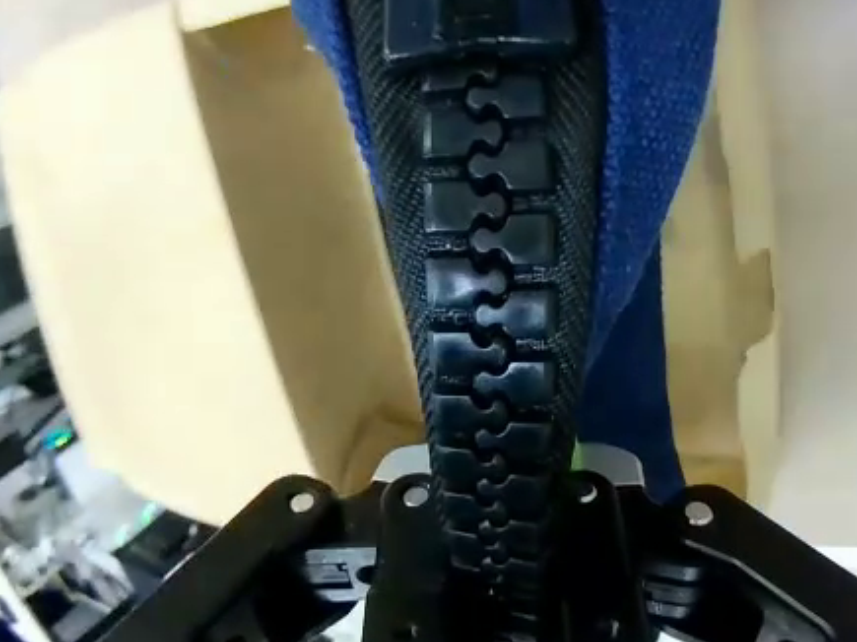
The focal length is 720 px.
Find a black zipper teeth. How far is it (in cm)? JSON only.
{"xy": [487, 148], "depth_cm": 7.5}
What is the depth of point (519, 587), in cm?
8.7
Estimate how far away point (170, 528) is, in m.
1.759
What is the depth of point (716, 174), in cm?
25.7
